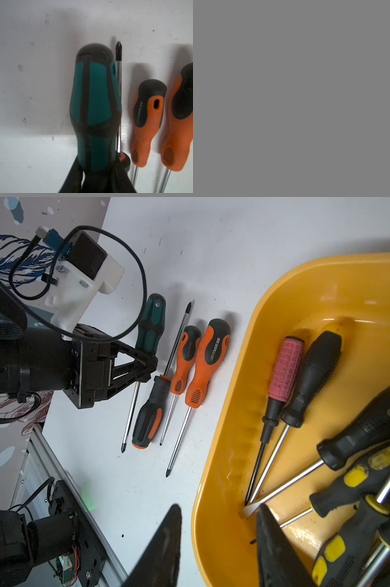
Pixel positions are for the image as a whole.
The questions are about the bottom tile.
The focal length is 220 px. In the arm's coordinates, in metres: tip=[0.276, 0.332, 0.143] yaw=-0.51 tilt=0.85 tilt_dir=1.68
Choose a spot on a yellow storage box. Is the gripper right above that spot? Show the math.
Yellow storage box: at (227, 433)
Spot straight below the gripper: (291, 476)
Gap right in the image ≈ -0.037 m
Gap up in the image ≈ 0.034 m
Image right, in the arm's axes = (cos(yaw), sin(yaw)) = (cos(-0.51), sin(-0.51)) = (0.873, -0.488)
Image up, in the arm's axes = (-sin(yaw), cos(yaw)) = (0.488, 0.873)
Move = gap right * image right + gap up * image up = -0.037 * (0.873, -0.488) + 0.034 * (0.488, 0.873) = (-0.016, 0.048) m
New position = tip + move = (0.276, 0.332) + (-0.016, 0.048) = (0.260, 0.380) m
Distance to move = sqrt((-0.016)^2 + 0.048^2) = 0.051 m
Lined up (within 0.02 m)? 0.051 >= 0.02, so no
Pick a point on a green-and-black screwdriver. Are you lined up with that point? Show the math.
Green-and-black screwdriver: at (152, 325)
Spot straight below the gripper: (291, 476)
Gap right in the image ≈ -0.146 m
Gap up in the image ≈ 0.157 m
Image right, in the arm's axes = (cos(yaw), sin(yaw)) = (cos(-0.51), sin(-0.51)) = (0.873, -0.488)
Image up, in the arm's axes = (-sin(yaw), cos(yaw)) = (0.488, 0.873)
Move = gap right * image right + gap up * image up = -0.146 * (0.873, -0.488) + 0.157 * (0.488, 0.873) = (-0.051, 0.208) m
New position = tip + move = (0.276, 0.332) + (-0.051, 0.208) = (0.225, 0.540) m
Distance to move = sqrt((-0.051)^2 + 0.208^2) = 0.214 m
Lined up (within 0.02 m)? 0.214 >= 0.02, so no
